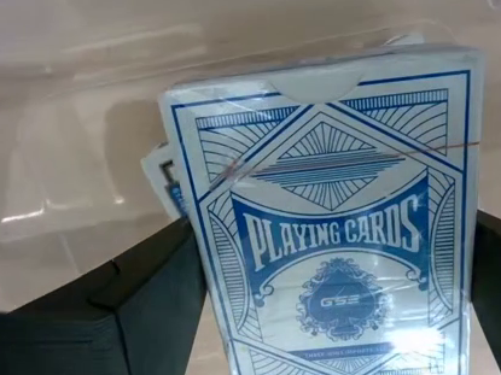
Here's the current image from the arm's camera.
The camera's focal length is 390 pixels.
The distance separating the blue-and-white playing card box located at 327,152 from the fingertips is 0.03 m.
